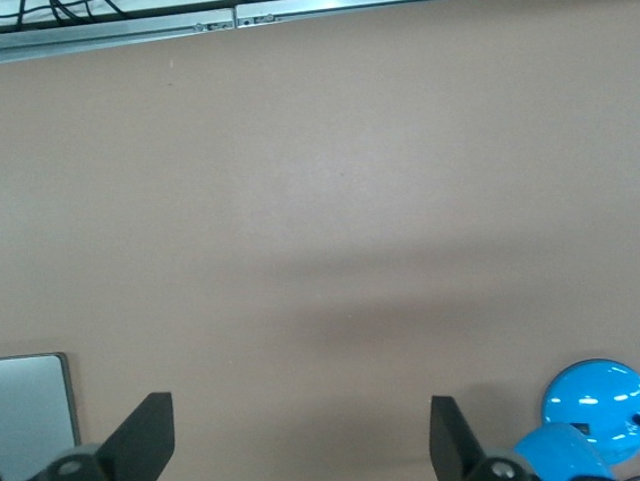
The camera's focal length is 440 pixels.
Operator: Pixel x=34, y=435: more than 10 inches from the lens or not? Answer yes or no.
Robot: yes
Operator: Range to the spot near x=22, y=407 (inches)?
Robot: 23.9
Operator: How far back from the lens is pixel x=230, y=167 (inches)?
Robot: 22.4
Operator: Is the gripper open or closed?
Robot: The gripper is open, with a wide gap between its two fingers.
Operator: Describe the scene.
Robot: A mostly bare beige-brown surface fills the view, with two dark gripper fingers at the bottom edge. Shiny, rounded blue shapes sit at the lower right, and a flat grey object with a dark edge is at the lower left. A metal rail and some dark cables show at the top left.
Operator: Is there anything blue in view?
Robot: Yes, something shiny and blue.
